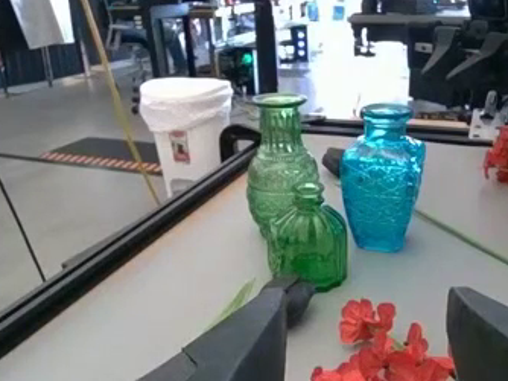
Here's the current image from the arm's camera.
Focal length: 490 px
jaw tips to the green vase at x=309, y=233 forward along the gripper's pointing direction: 10.8 inches
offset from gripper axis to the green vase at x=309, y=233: left: 0.8 inches / down: 3.1 inches
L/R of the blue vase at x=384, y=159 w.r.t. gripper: right
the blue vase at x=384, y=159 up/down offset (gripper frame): down: 1.1 inches
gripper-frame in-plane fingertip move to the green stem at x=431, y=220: right: 4.1 inches / down: 4.2 inches
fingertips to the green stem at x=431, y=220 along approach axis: 15.5 inches
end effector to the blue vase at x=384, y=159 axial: 12.6 inches
